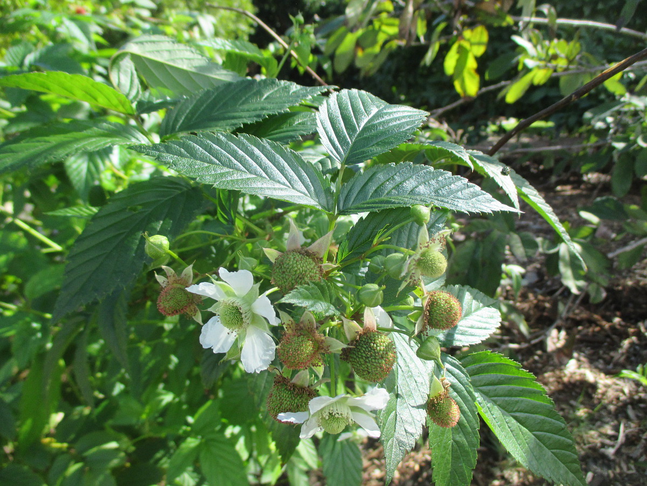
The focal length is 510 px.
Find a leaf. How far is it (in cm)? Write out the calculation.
Pixel: (245, 166)
Edges: (132, 146), (329, 187)
Size in pixels = √((329 − 132)² + (187 − 146)²) = 201 px
Real size ≈ 6.4 cm
Depth = focal length × real size ÷ size in pixels = 510 × 6.4 ÷ 201 = 16.2 cm
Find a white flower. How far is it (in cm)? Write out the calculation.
Pixel: (339, 412)
Edges: (279, 419), (385, 405)
Size in pixels = √((385 − 279)² + (419 − 405)²) = 107 px
Real size ≈ 3.1 cm
Depth = focal length × real size ÷ size in pixels = 510 × 3.1 ÷ 107 = 14.8 cm
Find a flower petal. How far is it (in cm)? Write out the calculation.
Pixel: (256, 350)
Edges: (255, 372), (259, 329)
Size in pixels = √((259 − 255)² + (372 − 329)²) = 43 px
Real size ≈ 1.3 cm
Depth = focal length × real size ÷ size in pixels = 510 × 1.3 ÷ 43 = 15.4 cm
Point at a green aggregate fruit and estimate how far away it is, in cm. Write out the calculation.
Pixel: (371, 355)
Edges: (348, 344), (392, 366)
Size in pixels = √((392 − 348)² + (366 − 344)²) = 49 px
Real size ≈ 1.4 cm
Depth = focal length × real size ÷ size in pixels = 510 × 1.4 ÷ 49 = 14.6 cm
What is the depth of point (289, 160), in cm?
16.7
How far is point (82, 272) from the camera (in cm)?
18.5
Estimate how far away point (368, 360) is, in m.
0.139
